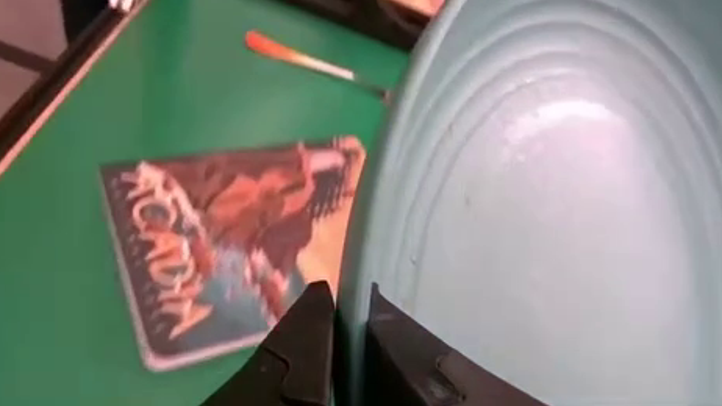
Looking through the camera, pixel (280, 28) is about 53.6 cm away.
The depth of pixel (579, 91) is 16.4 cm.
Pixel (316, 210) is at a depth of 38.7 cm.
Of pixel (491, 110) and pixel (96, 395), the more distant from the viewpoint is pixel (96, 395).
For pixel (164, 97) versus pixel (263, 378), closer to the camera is pixel (263, 378).
